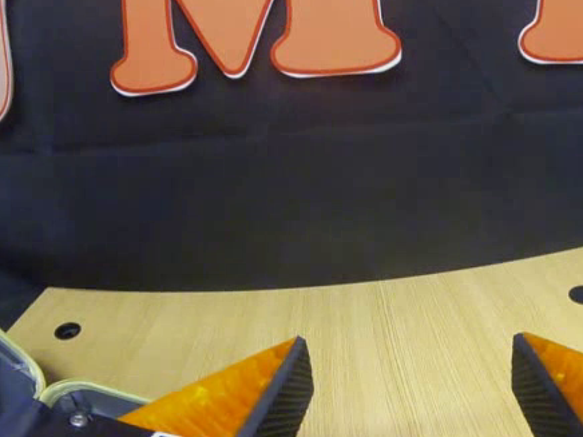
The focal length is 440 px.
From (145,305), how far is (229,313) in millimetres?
155

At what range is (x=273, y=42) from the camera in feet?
1.437

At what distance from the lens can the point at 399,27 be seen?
16.40 inches

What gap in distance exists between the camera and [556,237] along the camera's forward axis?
1.917 ft

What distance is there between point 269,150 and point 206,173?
0.300 ft

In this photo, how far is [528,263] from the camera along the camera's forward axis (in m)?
0.611

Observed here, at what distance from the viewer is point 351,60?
0.442 m

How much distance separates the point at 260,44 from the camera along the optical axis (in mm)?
440

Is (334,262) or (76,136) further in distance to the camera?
(334,262)

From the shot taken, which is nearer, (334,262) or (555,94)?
(555,94)

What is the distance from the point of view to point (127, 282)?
674 millimetres

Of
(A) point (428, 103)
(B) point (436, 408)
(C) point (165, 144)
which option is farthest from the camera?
(C) point (165, 144)

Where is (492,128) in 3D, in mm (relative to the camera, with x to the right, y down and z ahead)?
(249, -125, 481)

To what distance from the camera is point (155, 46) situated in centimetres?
44.9

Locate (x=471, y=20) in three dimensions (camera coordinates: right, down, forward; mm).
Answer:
(195, -253, 403)

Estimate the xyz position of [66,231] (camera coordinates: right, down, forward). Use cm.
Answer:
(-36.1, 3.7, 61.4)

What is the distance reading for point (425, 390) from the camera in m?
0.444

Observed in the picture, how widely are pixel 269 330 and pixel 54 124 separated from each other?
17.14 inches

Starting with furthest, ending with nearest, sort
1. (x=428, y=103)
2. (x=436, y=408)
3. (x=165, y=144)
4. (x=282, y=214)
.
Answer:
1. (x=282, y=214)
2. (x=165, y=144)
3. (x=428, y=103)
4. (x=436, y=408)

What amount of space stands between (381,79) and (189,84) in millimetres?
227

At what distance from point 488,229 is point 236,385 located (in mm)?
546

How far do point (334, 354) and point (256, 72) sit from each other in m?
0.401

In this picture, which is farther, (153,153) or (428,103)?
(153,153)
